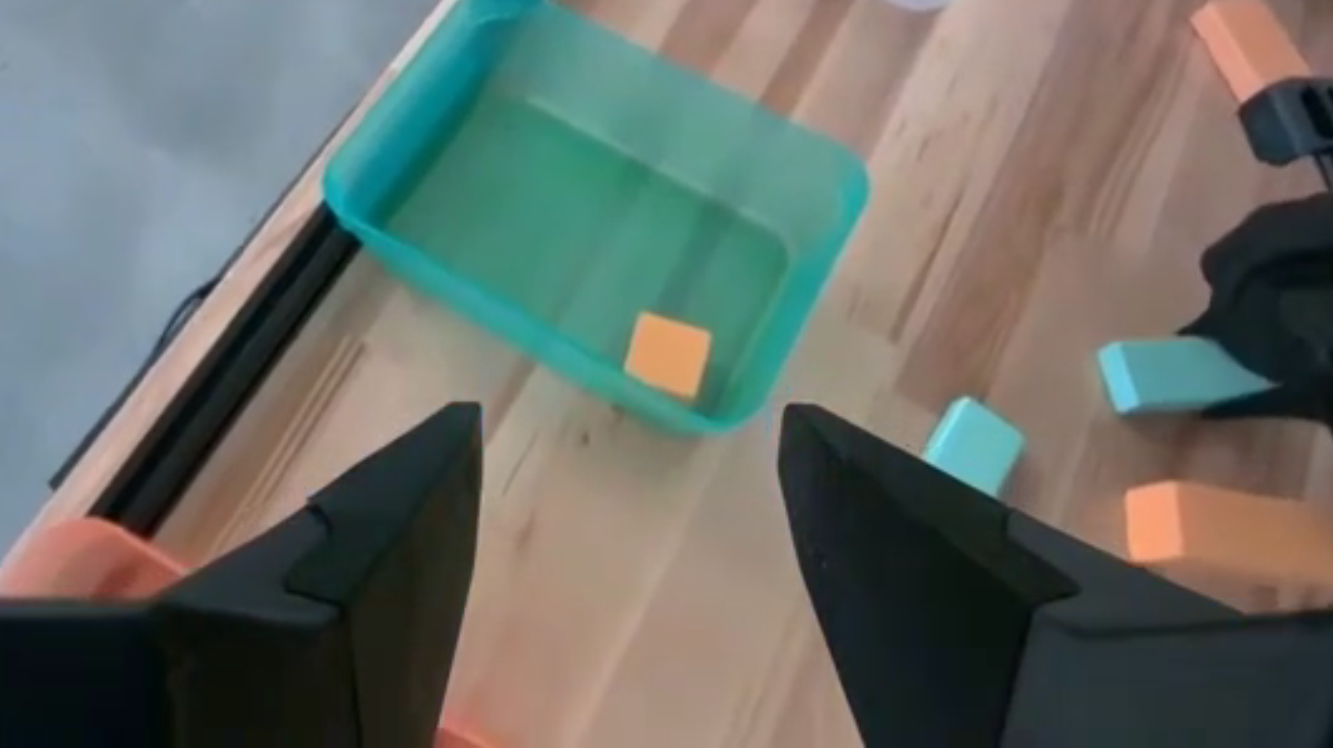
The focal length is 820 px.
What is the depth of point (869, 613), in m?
0.083
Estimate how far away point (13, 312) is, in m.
1.339
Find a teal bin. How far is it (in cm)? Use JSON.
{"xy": [568, 184], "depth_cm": 38.1}
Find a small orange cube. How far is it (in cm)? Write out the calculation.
Location: (669, 355)
Endpoints: (631, 344), (703, 367)
Apparent size = sqrt((703 - 631)^2 + (367 - 344)^2) = 76 px
Actual size ≈ 3.0 cm
Distance = focal length * actual size / apparent size = 820 * 3.0 / 76 = 32.4 cm
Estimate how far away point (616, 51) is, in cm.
34.4
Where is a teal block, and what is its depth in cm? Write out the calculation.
Location: (975, 445)
Endpoints: (939, 425), (1012, 465)
Apparent size = sqrt((1012 - 939)^2 + (465 - 425)^2) = 83 px
Actual size ≈ 3.2 cm
Distance = focal length * actual size / apparent size = 820 * 3.2 / 83 = 31.6 cm
